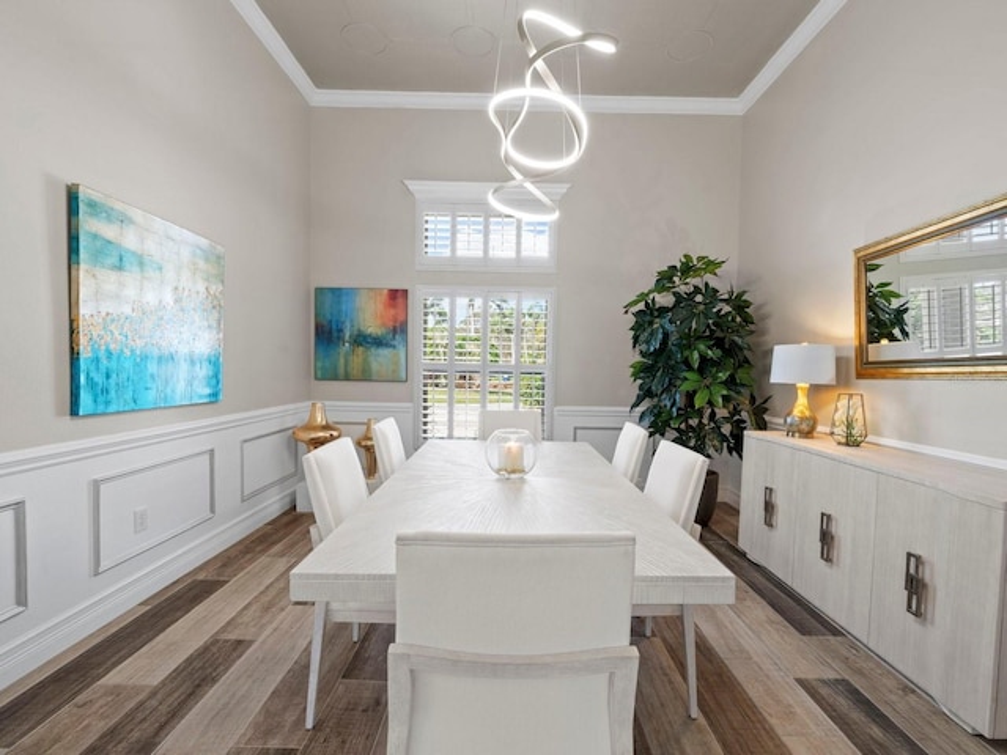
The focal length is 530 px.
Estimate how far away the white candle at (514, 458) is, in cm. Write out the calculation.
Edge pixels: (513, 441), (514, 475)
Real size ~ 14.0 cm
Size in the image = sqrt((514 - 513)**2 + (475 - 441)**2) = 34 px
Distance from the camera = focal length * real size / size in the image = 530 * 14.0 / 34 = 218.2 cm
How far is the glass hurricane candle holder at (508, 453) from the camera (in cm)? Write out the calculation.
Edge pixels: (485, 453), (537, 453)
Real size ~ 21.4 cm
Size in the image = 537 - 485 = 52 px
Distance from the camera = focal length * real size / size in the image = 530 * 21.4 / 52 = 218.1 cm
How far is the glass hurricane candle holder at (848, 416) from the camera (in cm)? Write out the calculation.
Edge pixels: (848, 392), (848, 446)
Real size ~ 27.7 cm
Size in the image = 446 - 392 = 54 px
Distance from the camera = focal length * real size / size in the image = 530 * 27.7 / 54 = 271.9 cm
